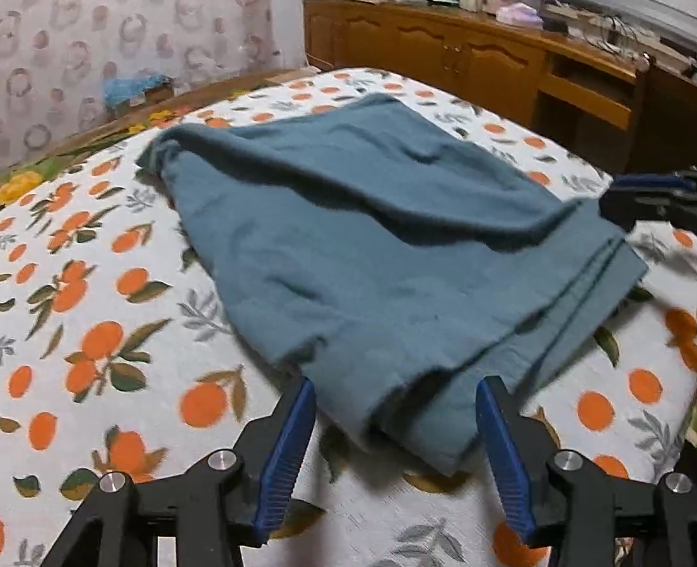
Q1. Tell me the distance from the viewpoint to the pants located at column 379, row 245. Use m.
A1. 0.194 m

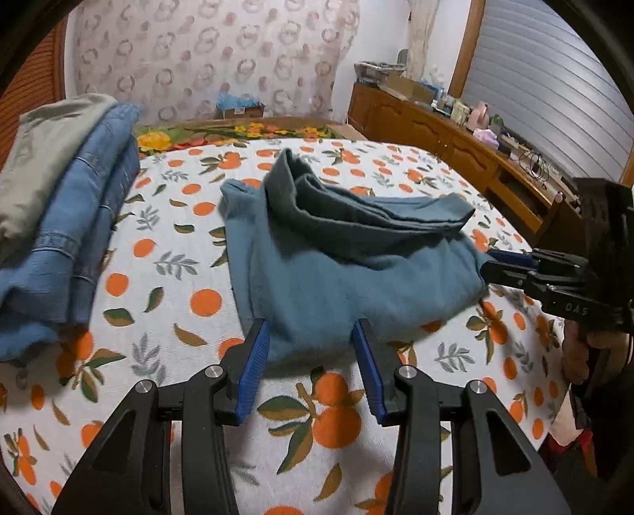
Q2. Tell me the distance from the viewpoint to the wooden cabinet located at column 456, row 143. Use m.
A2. 1.089 m

